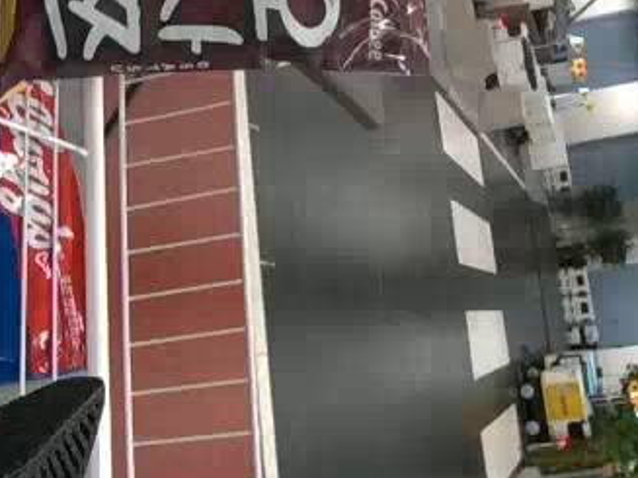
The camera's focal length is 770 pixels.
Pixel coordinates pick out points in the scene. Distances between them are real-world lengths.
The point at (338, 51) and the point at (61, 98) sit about 17.5 cm from each other.
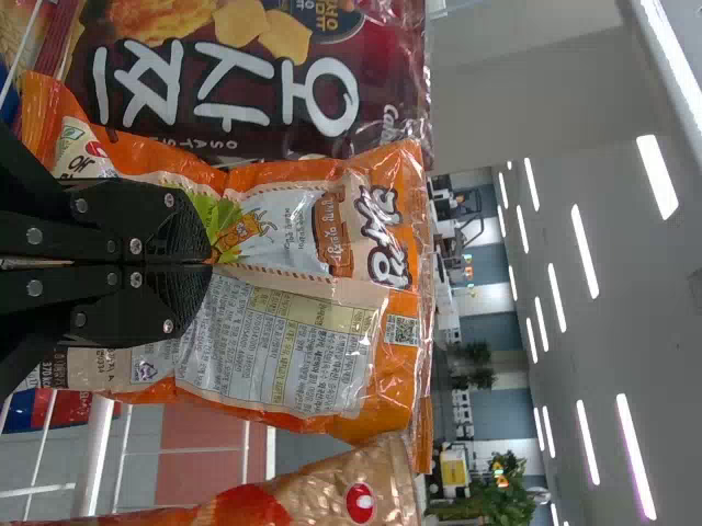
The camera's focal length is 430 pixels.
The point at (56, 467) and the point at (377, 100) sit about 28.1 cm from each other.
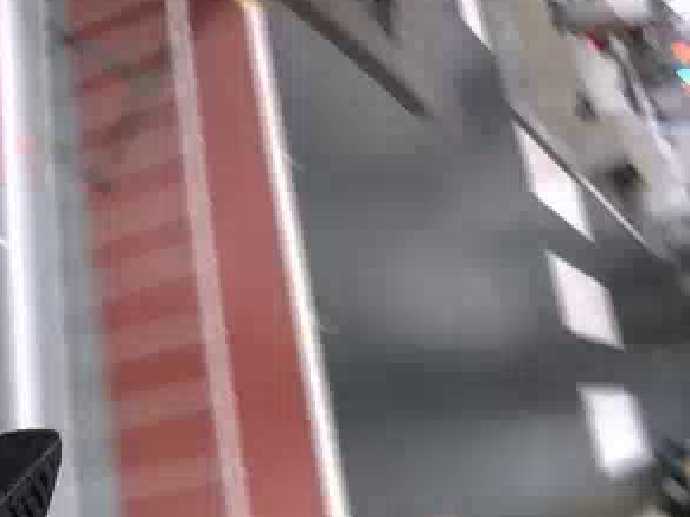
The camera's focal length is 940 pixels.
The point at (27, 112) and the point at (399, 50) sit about 122.8 cm from each other.
